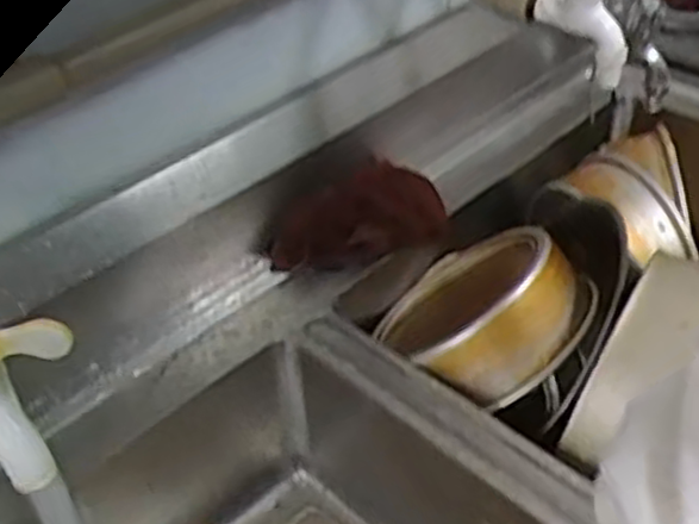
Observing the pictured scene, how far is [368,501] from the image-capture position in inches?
32.63

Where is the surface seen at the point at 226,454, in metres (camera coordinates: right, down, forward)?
(-0.113, 0.176, 0.796)

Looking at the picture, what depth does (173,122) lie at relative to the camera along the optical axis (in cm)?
75.1

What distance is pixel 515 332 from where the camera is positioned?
69.5 centimetres

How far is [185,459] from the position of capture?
74.5 centimetres

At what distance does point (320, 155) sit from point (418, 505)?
344 millimetres

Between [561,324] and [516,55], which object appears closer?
[561,324]

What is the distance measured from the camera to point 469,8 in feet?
2.966

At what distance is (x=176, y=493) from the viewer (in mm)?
761

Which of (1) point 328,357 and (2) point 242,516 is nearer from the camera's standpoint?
(1) point 328,357

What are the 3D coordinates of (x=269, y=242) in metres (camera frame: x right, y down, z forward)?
(-0.074, -0.018, 0.804)

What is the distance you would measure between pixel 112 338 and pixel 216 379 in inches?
3.81

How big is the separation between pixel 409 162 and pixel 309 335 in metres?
0.244

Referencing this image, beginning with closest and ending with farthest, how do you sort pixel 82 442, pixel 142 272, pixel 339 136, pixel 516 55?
pixel 82 442, pixel 142 272, pixel 339 136, pixel 516 55

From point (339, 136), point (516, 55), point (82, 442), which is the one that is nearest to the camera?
point (82, 442)

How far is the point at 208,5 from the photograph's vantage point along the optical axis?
639 millimetres

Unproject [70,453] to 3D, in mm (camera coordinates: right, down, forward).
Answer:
(-209, 143, 650)

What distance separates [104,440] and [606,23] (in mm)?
485

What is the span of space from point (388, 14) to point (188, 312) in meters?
0.338

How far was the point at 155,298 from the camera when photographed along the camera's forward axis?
75.2 cm

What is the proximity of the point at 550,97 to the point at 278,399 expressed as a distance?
18.75 inches

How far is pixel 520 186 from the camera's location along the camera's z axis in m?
0.924

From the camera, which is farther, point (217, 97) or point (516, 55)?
point (516, 55)
